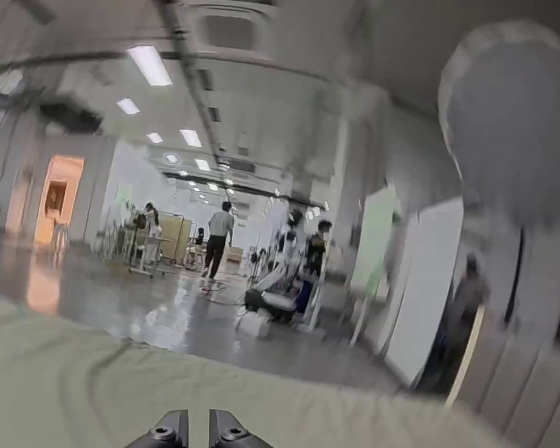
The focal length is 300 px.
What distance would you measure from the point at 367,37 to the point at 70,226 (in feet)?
22.89

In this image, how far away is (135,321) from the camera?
2.52 metres

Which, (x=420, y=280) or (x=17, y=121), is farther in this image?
(x=17, y=121)

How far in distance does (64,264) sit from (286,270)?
3614mm

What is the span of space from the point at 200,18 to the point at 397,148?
16.613 ft

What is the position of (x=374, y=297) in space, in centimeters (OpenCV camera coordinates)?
(128.6, 91.6, 387.0)

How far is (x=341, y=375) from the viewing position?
2.49 metres

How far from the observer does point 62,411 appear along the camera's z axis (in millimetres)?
363

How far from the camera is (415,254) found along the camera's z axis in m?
3.48

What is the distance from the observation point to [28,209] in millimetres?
5403

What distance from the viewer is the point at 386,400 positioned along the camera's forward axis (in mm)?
906

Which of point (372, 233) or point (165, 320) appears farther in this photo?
point (372, 233)

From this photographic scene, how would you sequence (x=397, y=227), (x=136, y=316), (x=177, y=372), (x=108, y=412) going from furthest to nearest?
(x=397, y=227) > (x=136, y=316) > (x=177, y=372) > (x=108, y=412)

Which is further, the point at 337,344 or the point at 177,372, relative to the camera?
the point at 337,344

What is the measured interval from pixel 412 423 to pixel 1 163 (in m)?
8.58

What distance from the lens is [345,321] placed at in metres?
5.20

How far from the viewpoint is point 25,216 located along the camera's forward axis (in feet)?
17.57

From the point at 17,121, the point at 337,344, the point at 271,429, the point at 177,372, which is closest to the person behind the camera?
the point at 271,429

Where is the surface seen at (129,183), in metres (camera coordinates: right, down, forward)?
(-3.427, -1.068, 6.472)

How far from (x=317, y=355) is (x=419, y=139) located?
576.6 cm

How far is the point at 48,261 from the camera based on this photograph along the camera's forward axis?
12.898ft

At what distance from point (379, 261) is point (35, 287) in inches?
169.51

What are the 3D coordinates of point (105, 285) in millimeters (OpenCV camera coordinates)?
(-2387, 800, 3629)
